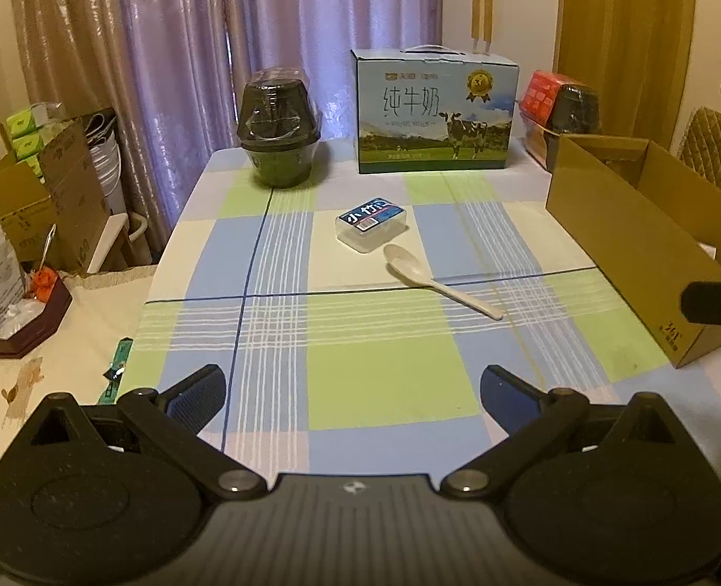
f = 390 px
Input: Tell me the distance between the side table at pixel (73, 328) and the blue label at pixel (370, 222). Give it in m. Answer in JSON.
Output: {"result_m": 0.768}
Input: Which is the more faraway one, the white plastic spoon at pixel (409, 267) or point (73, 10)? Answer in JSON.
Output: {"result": "point (73, 10)"}
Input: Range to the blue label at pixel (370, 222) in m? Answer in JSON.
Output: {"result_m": 0.489}
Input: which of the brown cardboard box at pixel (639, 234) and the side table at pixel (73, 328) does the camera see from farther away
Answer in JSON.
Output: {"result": "side table"}
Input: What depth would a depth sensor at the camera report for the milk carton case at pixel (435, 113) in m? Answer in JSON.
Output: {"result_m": 0.588}
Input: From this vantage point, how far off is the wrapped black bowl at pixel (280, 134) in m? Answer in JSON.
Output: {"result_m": 0.538}
